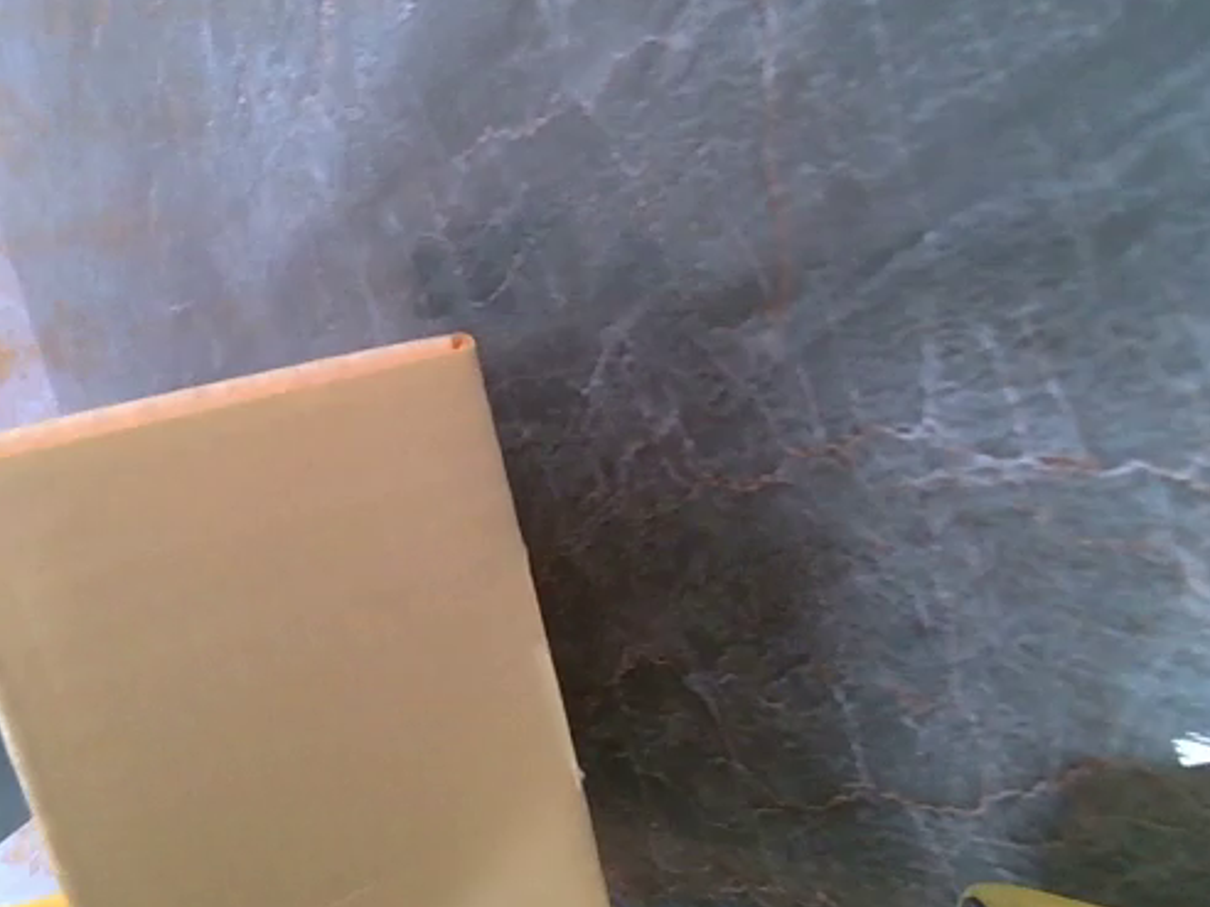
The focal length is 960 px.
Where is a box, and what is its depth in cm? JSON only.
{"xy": [298, 773], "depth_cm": 8.0}
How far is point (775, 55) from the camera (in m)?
0.09
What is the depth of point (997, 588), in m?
0.09
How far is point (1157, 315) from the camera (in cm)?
7.2
